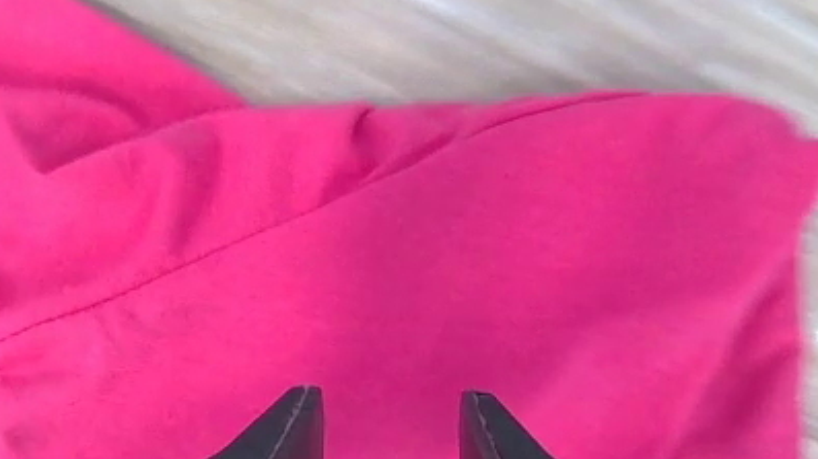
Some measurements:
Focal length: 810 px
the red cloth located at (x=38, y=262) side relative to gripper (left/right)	left
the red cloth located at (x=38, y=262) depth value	20.6 cm
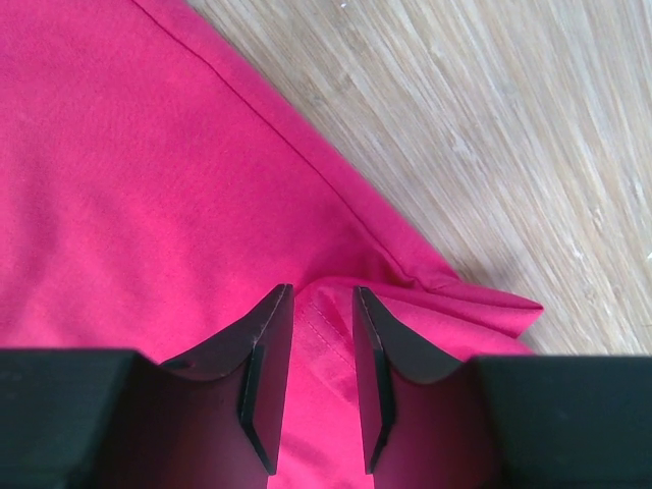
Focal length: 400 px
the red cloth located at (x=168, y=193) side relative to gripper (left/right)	left
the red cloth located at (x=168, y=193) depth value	14.5 cm
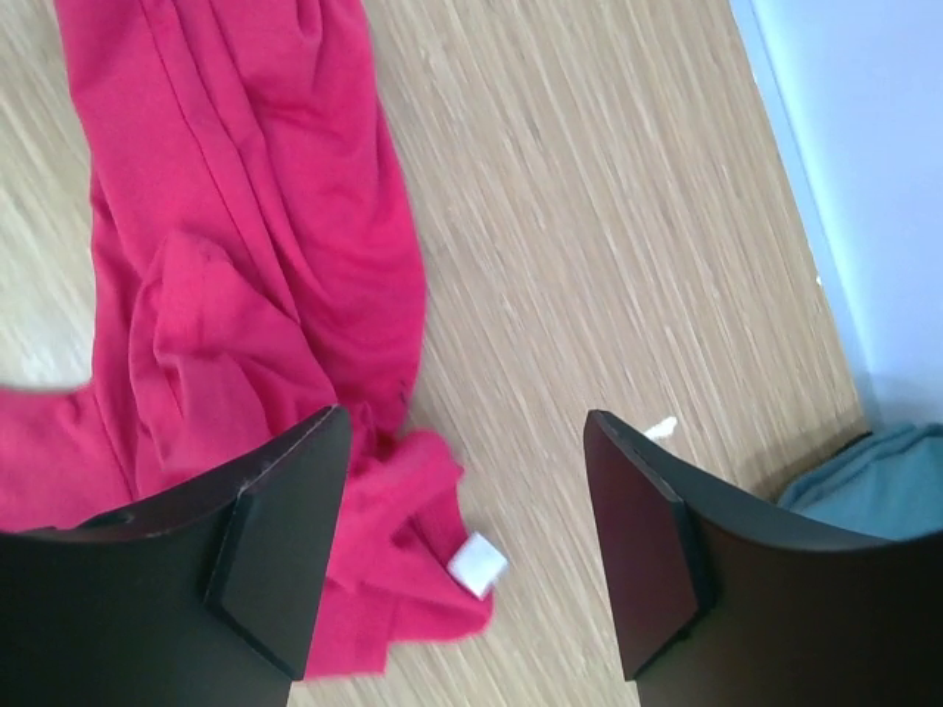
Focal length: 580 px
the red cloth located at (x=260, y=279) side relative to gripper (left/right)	left
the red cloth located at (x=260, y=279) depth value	30.1 cm
